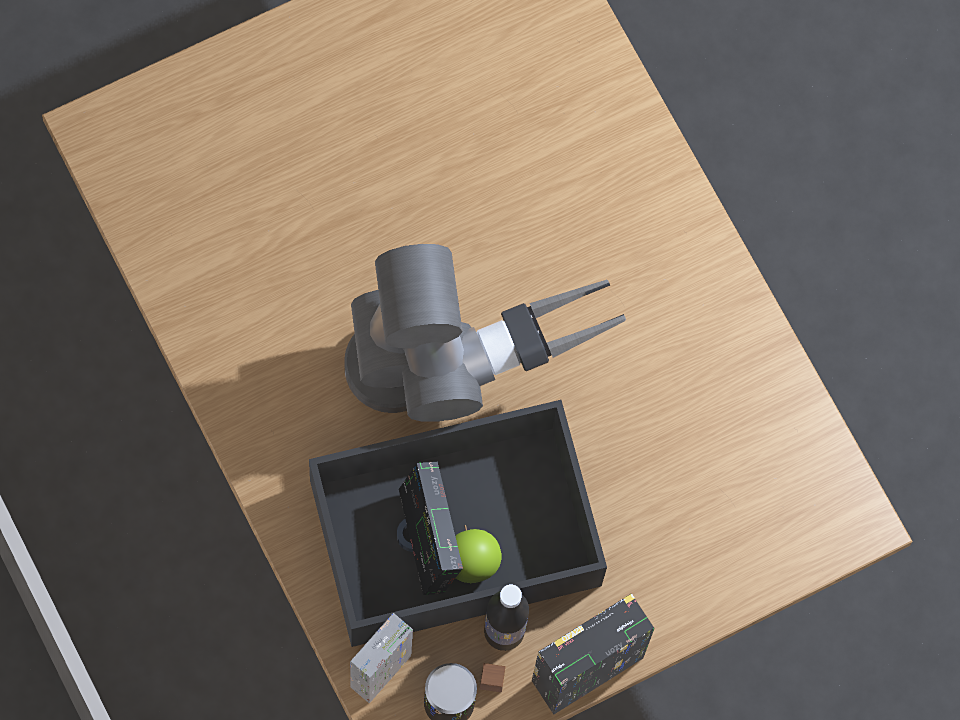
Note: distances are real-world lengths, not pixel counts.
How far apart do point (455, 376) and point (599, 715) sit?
1.00 meters

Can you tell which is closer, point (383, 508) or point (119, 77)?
point (383, 508)

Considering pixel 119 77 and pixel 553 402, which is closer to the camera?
pixel 553 402

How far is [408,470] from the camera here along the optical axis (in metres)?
5.11

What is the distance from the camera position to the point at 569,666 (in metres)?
4.83

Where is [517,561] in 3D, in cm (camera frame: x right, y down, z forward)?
(5.5, 29.8, 507.4)

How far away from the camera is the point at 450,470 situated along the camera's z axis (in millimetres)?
5111

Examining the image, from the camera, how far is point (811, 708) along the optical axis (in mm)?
5734

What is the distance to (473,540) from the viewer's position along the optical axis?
5.00 m

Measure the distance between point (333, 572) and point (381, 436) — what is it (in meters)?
0.23

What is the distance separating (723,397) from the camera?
5.16 metres

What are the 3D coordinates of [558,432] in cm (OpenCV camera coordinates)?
(11.6, 10.7, 507.2)

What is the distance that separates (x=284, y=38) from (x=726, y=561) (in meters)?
1.06

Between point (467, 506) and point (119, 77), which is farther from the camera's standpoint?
point (119, 77)

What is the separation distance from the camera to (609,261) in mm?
5219

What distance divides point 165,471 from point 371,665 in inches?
42.39

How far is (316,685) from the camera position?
5.72 m

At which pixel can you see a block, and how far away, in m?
(492, 677), 4.983 m
